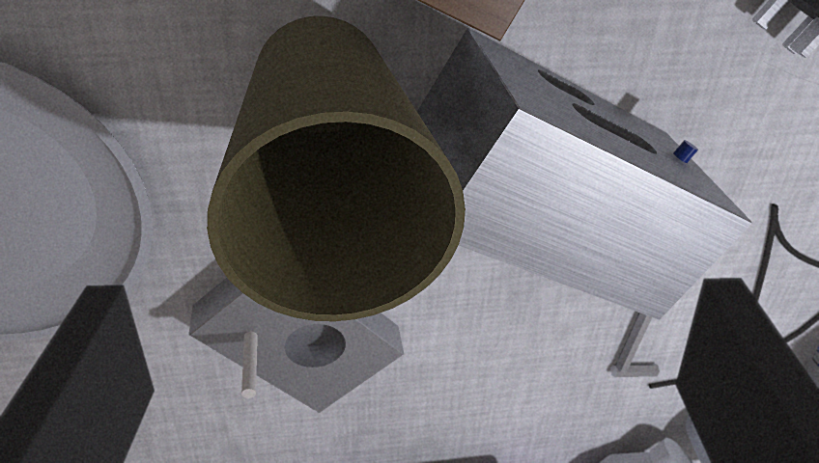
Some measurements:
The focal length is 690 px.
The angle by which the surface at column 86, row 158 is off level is 15°.
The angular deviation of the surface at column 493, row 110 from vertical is 0°.
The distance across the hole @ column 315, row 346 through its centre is 0.03 m.
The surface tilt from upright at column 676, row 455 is 1°.
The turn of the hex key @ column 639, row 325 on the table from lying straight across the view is 82°.
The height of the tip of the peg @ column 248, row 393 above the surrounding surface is 0.04 m.
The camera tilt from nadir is 38°.
